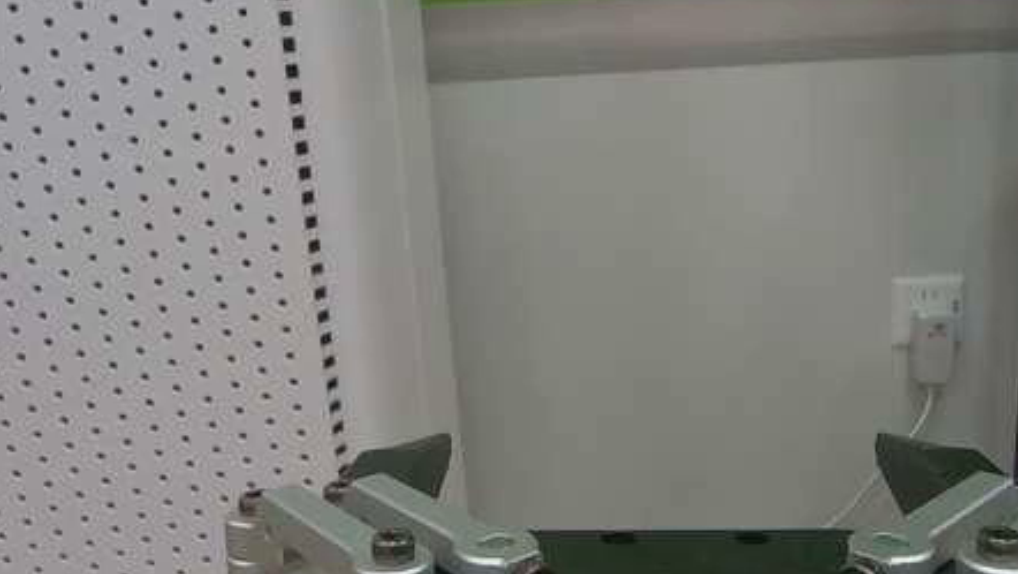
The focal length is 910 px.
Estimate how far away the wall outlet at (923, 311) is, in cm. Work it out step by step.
Real size: about 8.0 cm
Opposite edges: (892, 311), (961, 311)
Size in pixels = 961 - 892 = 69 px
Depth = focal length * real size / size in pixels = 910 * 8.0 / 69 = 105.5 cm
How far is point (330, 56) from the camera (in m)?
0.493
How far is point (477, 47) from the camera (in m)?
0.986
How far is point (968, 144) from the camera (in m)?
1.029
